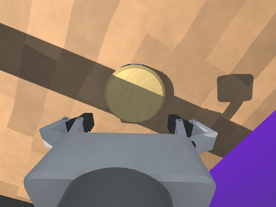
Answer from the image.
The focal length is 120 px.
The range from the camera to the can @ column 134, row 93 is 0.161 m.
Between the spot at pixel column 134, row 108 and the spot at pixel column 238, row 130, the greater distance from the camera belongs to the spot at pixel column 238, row 130.
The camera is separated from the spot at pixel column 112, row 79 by 0.153 m.
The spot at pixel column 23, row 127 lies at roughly 0.217 m from the camera.
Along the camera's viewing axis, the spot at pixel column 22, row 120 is 0.212 m out.
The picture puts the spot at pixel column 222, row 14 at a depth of 0.159 m.
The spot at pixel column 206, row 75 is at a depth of 0.190 m.
